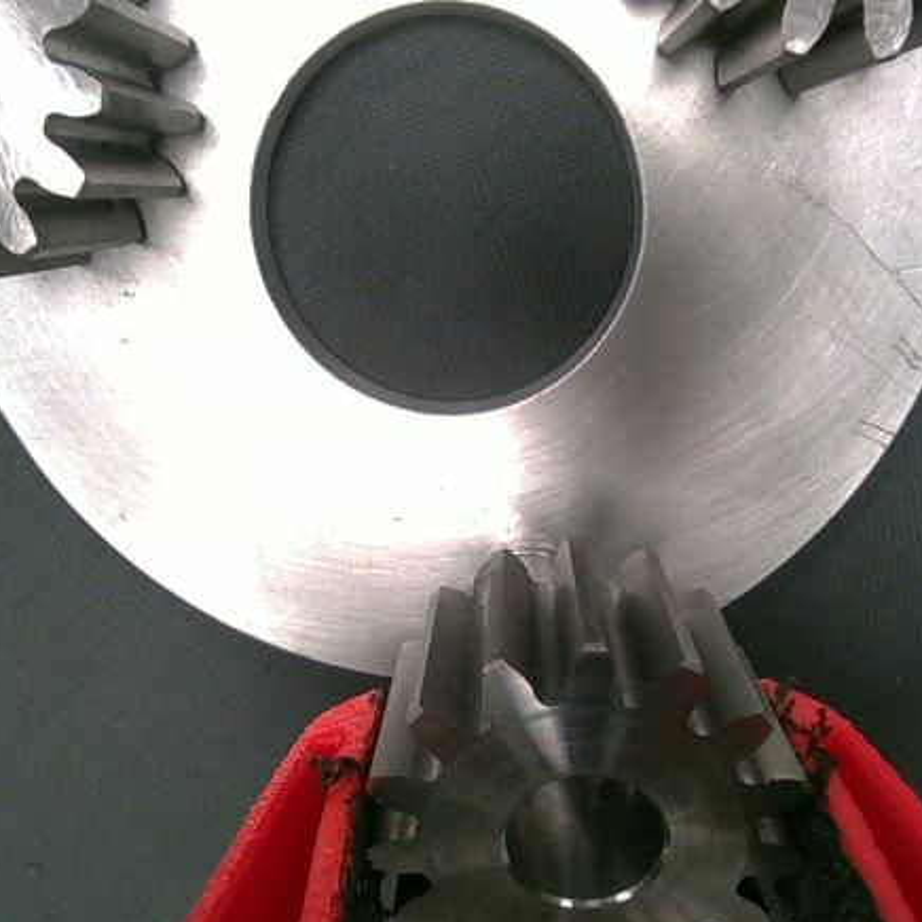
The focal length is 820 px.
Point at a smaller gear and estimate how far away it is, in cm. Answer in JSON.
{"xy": [586, 770], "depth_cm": 7.4}
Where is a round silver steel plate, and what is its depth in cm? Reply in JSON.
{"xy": [305, 506], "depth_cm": 11.8}
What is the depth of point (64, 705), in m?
0.137
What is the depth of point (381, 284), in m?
0.112
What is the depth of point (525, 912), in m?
0.079
